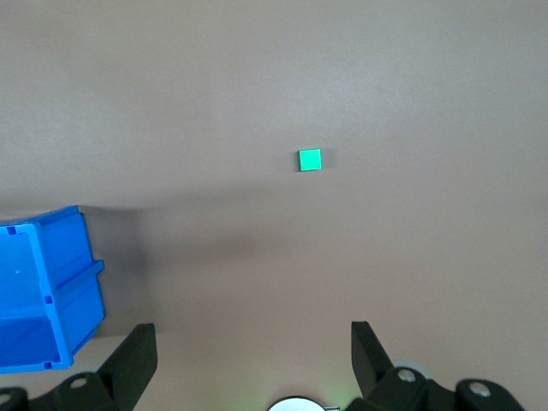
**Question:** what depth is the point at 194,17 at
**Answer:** roughly 0.565m

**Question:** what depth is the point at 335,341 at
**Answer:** roughly 0.687m

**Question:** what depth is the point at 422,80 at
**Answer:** roughly 0.576m

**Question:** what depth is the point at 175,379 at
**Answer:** roughly 0.720m

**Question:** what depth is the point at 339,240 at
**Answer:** roughly 0.642m

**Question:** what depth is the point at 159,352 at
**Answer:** roughly 0.707m

